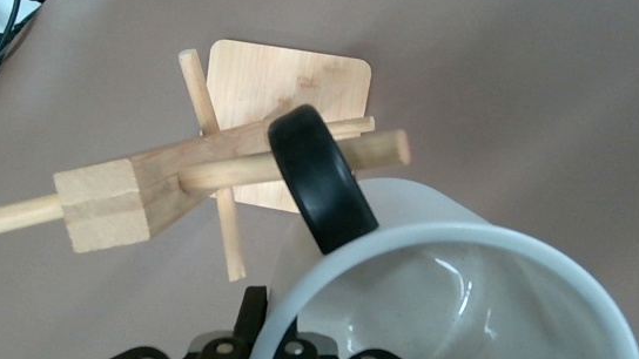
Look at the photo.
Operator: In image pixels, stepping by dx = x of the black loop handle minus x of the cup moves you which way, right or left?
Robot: left
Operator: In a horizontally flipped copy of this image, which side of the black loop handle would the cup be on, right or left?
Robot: left
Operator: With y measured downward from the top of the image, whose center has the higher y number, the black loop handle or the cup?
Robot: the cup
